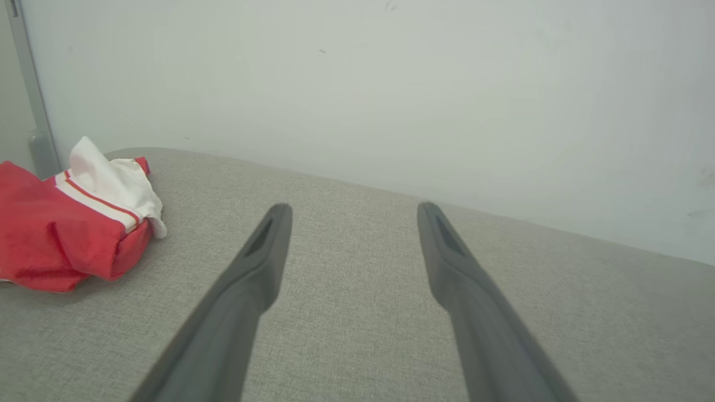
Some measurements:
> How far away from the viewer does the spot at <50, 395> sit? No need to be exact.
Around 18 cm
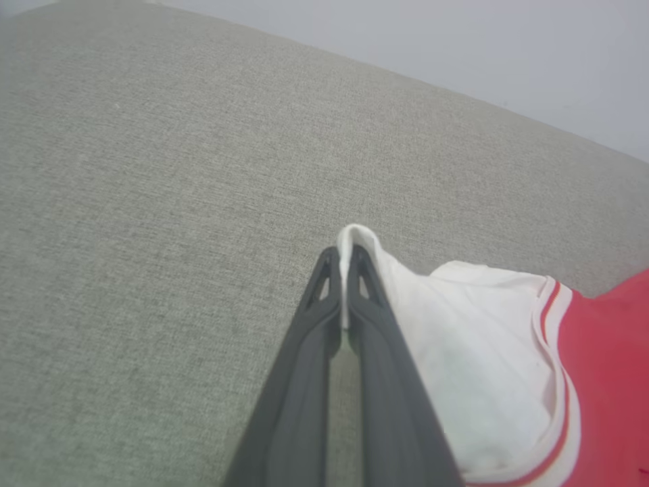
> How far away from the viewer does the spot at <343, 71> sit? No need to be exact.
Around 35 cm
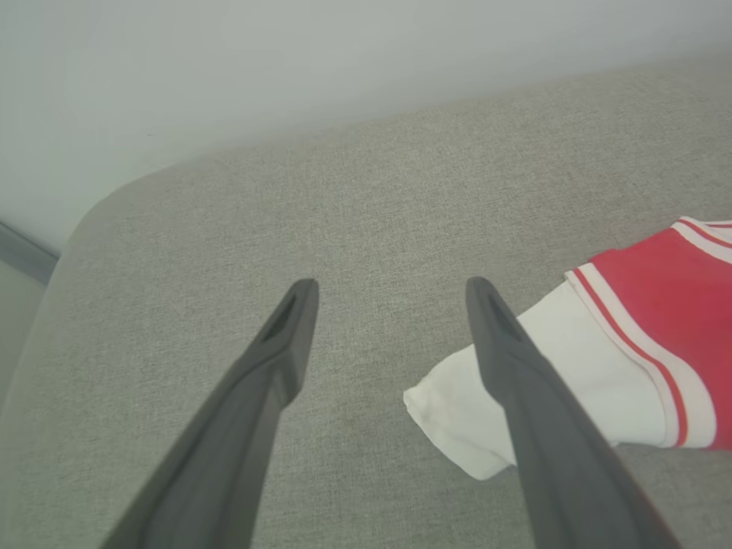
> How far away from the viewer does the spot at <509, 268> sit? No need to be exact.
Around 24 cm
